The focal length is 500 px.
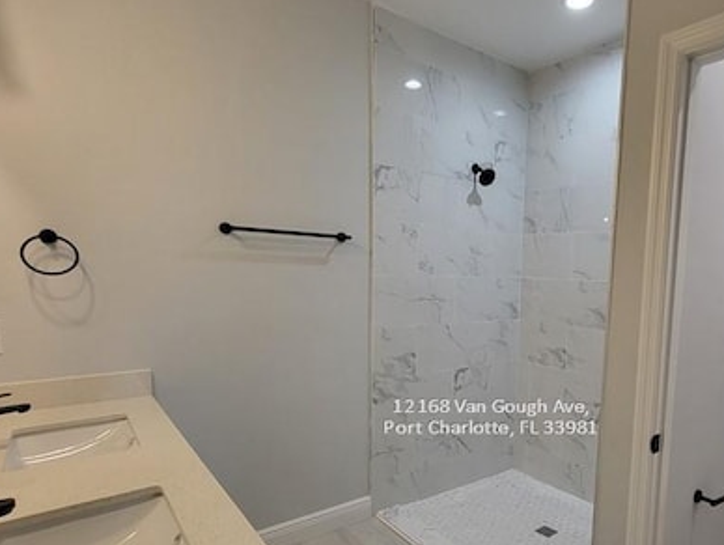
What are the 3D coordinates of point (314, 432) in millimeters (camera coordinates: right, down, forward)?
(-215, 798, 2477)

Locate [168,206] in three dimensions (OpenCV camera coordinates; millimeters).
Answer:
(-719, -239, 2161)

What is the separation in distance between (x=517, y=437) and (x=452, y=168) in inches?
71.4

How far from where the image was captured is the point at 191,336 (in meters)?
2.20

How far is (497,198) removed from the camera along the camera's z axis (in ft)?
10.1

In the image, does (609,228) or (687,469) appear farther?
(609,228)

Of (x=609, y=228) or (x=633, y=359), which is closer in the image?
(x=633, y=359)

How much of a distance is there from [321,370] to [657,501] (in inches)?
63.6

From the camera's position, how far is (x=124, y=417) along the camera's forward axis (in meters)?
1.84

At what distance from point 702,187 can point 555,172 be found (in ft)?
5.12

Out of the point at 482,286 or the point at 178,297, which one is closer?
the point at 178,297

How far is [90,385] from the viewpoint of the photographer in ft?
6.60

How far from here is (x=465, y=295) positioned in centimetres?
297

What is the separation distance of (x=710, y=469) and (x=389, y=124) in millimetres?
2141

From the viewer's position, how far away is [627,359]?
1.33 m

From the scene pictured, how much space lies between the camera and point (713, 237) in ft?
4.96

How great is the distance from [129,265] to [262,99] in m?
0.87

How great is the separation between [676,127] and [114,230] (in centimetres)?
192

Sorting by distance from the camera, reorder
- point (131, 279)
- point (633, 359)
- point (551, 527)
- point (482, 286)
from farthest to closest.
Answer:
point (482, 286) → point (551, 527) → point (131, 279) → point (633, 359)

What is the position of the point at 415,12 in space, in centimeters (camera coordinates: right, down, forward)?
(30, -128, 262)

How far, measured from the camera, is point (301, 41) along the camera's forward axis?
242cm

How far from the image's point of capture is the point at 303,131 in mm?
2420

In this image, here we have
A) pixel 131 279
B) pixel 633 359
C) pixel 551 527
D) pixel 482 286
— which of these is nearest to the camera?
pixel 633 359
